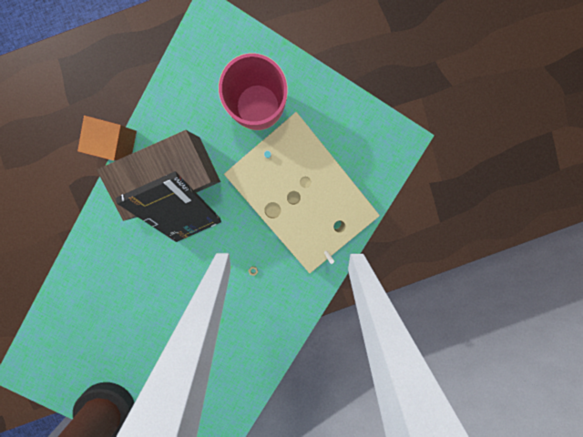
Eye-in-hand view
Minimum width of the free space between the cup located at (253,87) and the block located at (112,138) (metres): 0.142
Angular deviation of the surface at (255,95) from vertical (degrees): 90
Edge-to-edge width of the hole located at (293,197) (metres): 0.020
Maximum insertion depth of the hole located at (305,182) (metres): 0.006
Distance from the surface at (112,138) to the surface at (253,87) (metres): 0.205
